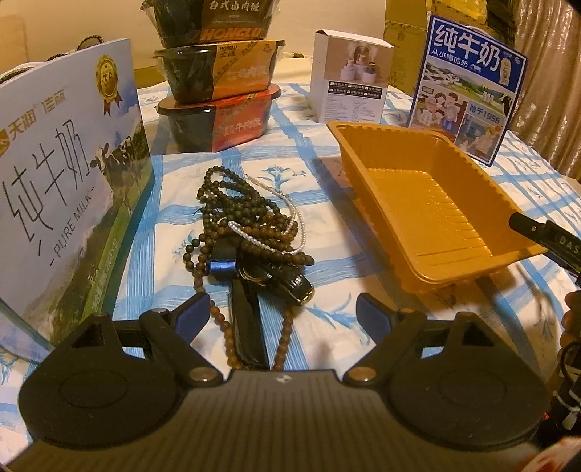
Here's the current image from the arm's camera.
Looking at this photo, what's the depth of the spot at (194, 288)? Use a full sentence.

The distance between the lens and the spot at (194, 288) is 22.5 cm.

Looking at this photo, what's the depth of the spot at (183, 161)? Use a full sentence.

The distance between the lens and the spot at (183, 161) is 36.3 cm.

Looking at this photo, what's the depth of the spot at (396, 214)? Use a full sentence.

The distance between the lens and the spot at (396, 214) is 31.3 cm.

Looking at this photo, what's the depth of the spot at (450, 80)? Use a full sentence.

The distance between the lens and the spot at (450, 80) is 41.4 cm.

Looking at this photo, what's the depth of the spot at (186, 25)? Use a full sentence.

The distance between the lens and the spot at (186, 25) is 25.0 cm.

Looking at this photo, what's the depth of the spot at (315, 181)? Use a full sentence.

The distance between the lens and the spot at (315, 181) is 35.4 cm.

